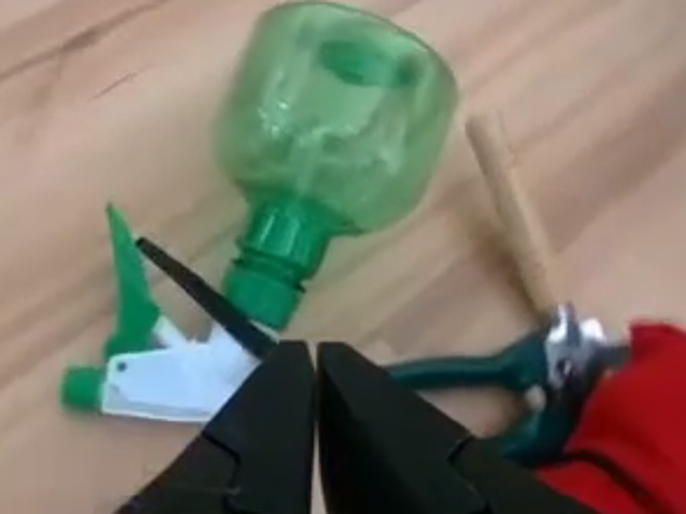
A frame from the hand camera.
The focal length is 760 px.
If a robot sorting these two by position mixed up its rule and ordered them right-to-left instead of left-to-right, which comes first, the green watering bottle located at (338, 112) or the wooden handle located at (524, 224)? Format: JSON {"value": "the wooden handle"}
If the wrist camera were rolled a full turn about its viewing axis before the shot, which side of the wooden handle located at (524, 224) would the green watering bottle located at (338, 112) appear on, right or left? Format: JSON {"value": "left"}
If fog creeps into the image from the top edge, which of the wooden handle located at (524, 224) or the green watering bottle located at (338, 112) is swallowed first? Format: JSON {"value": "the green watering bottle"}
